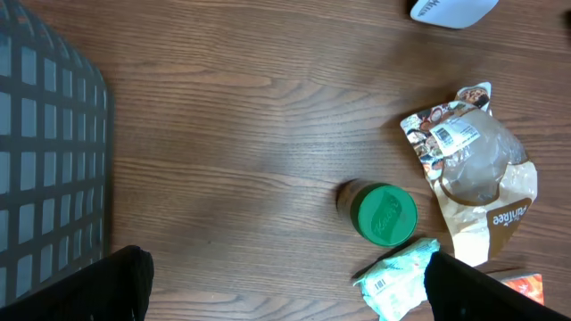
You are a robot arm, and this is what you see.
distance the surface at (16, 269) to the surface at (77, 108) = 13.5 centimeters
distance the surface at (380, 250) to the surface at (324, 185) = 11.7 centimeters
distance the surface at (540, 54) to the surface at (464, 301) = 48.8 centimeters
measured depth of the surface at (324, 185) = 38.1 centimeters
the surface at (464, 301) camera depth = 7.6 centimeters
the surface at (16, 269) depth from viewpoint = 18.8 centimeters
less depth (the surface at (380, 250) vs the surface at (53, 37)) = The surface at (53, 37)
